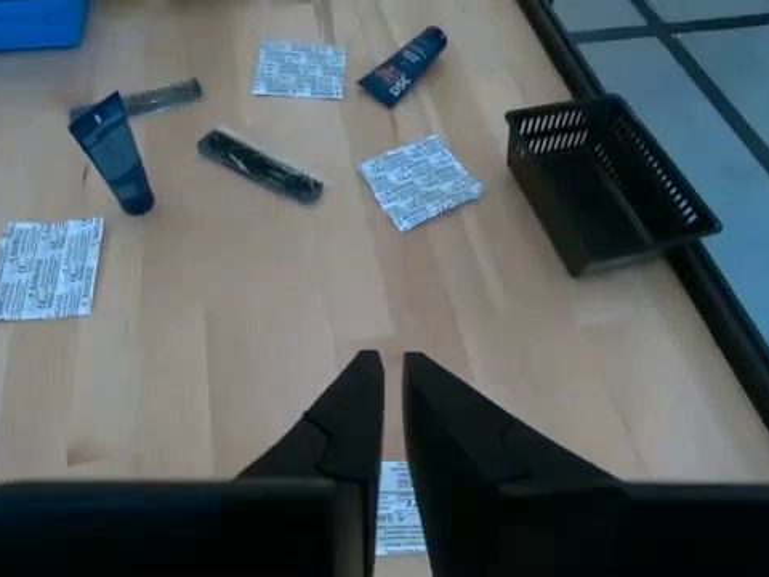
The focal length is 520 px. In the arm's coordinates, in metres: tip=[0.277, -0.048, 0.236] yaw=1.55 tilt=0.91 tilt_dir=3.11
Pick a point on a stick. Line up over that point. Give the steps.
Stick: pixel (261, 165)
Where the gripper would land: (357, 526)
Offset right in the image ≈ -0.085 m
Offset up in the image ≈ 0.295 m
Image right, in the arm's axes = (cos(yaw), sin(yaw)) = (cos(1.55), sin(1.55)) = (0.021, 1.000)
Image up, in the arm's axes = (-sin(yaw), cos(yaw)) = (-1.000, 0.021)
Move = offset right × image right + offset up × image up = -0.085 × (0.021, 1.000) + 0.295 × (-1.000, 0.021) = (-0.297, -0.079) m
New position = tip + move = (0.277, -0.048) + (-0.297, -0.079) = (-0.020, -0.127) m
Distance to move = √((-0.297)² + (-0.079)²) = 0.307 m
Lined up already (within 0.02 m)? 0.307 ≥ 0.02, so no
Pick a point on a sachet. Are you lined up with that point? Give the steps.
Sachet: pixel (422, 178)
Where the gripper would land: (357, 526)
Offset right in the image ≈ 0.059 m
Offset up in the image ≈ 0.287 m
Image right, in the arm's axes = (cos(yaw), sin(yaw)) = (cos(1.55), sin(1.55)) = (0.021, 1.000)
Image up, in the arm's axes = (-sin(yaw), cos(yaw)) = (-1.000, 0.021)
Move = offset right × image right + offset up × image up = 0.059 × (0.021, 1.000) + 0.287 × (-1.000, 0.021) = (-0.286, 0.065) m
New position = tip + move = (0.277, -0.048) + (-0.286, 0.065) = (-0.009, 0.017) m
Distance to move = √((-0.286)² + 0.065²) = 0.293 m
Lined up (within 0.02 m)? 0.293 ≥ 0.02, so no
